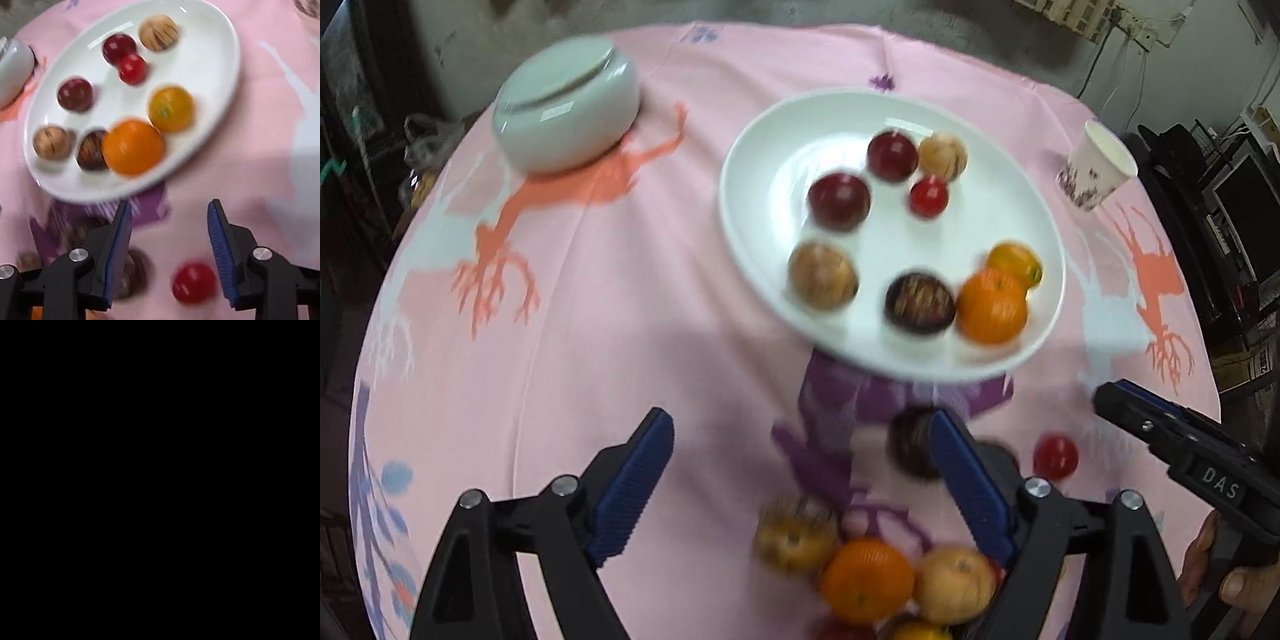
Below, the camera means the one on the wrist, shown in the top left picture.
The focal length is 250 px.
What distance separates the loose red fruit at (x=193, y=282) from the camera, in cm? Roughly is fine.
14 centimetres.
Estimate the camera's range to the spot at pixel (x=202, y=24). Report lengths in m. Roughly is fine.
0.23 metres.
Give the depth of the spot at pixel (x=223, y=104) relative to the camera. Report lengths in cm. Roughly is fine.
17 centimetres.
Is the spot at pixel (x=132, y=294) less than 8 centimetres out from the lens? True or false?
False.
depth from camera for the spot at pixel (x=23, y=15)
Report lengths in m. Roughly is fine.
0.95 metres.
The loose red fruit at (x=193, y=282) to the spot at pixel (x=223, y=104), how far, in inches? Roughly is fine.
5 inches.
